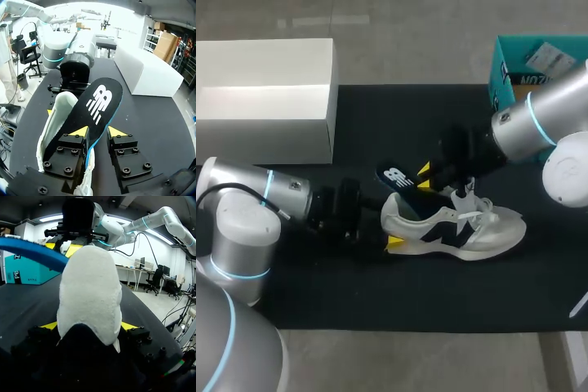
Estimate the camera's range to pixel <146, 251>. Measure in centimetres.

286.5

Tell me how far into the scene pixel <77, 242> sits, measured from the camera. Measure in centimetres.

14.0

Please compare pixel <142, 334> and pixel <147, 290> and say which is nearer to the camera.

pixel <142, 334>

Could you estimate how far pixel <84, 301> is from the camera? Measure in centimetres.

6.4

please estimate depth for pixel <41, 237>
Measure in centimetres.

230.4

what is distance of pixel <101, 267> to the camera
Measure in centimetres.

6.6

